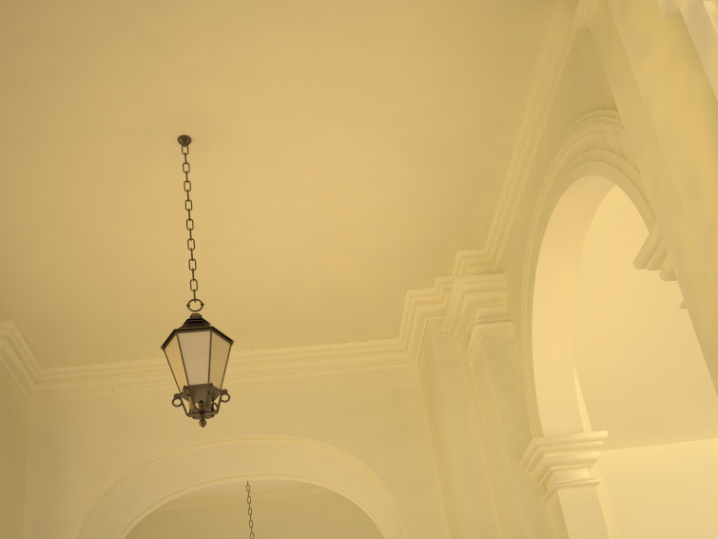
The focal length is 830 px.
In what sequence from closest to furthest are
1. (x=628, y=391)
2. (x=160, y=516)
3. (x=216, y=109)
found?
1. (x=216, y=109)
2. (x=628, y=391)
3. (x=160, y=516)

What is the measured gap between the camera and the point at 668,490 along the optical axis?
13959mm

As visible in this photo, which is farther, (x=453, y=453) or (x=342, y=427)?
(x=342, y=427)

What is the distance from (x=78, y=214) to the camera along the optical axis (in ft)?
25.0

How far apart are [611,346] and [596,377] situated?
0.90 m

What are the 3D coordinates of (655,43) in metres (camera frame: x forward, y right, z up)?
(3.77, 1.28, 0.96)

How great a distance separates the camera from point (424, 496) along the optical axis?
9.04m

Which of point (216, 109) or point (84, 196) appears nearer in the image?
point (216, 109)

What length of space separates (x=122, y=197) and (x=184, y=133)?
93 cm

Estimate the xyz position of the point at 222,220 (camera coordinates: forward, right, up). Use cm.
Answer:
(790, -124, 42)

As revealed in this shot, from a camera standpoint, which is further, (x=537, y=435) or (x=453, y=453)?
(x=453, y=453)

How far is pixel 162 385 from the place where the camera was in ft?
31.8

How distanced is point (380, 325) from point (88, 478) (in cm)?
366

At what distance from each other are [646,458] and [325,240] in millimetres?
8847

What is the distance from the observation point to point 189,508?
13362mm

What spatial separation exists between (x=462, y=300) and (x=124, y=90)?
373 cm

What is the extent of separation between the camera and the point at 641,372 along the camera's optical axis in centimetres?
1192

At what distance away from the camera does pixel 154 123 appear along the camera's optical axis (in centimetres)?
689

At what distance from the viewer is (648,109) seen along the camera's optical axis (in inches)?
152

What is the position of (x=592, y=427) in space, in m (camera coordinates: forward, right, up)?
(13.37, 3.86, -2.56)

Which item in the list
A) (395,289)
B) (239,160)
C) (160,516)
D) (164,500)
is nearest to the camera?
(239,160)

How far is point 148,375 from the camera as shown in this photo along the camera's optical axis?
9.65 m

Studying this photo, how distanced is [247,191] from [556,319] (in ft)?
9.66
